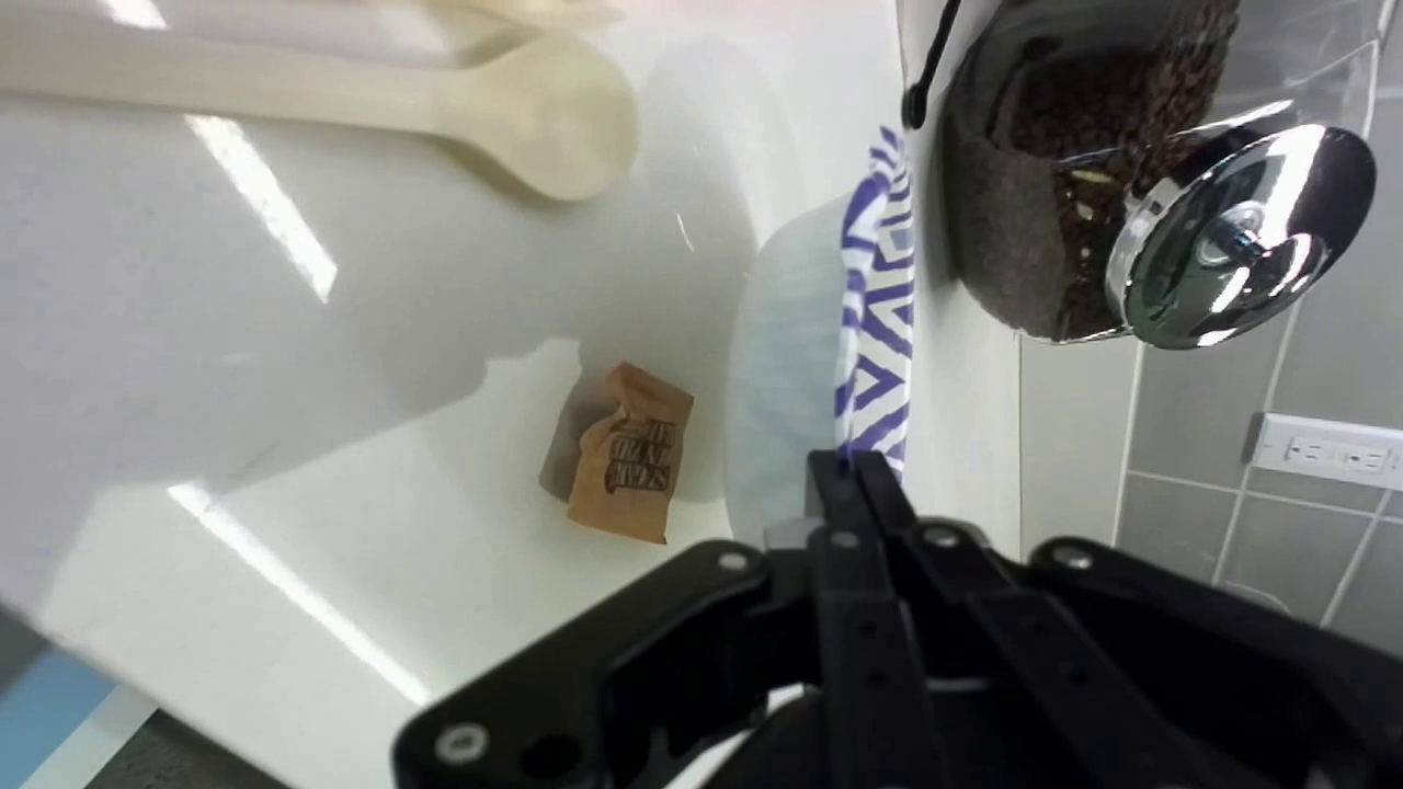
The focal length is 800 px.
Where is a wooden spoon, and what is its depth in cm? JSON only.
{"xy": [547, 116], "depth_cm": 18.2}
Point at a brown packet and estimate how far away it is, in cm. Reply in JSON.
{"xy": [634, 466], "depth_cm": 22.7}
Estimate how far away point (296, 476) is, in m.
0.15
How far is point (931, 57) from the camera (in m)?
0.42
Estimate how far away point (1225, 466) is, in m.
0.78
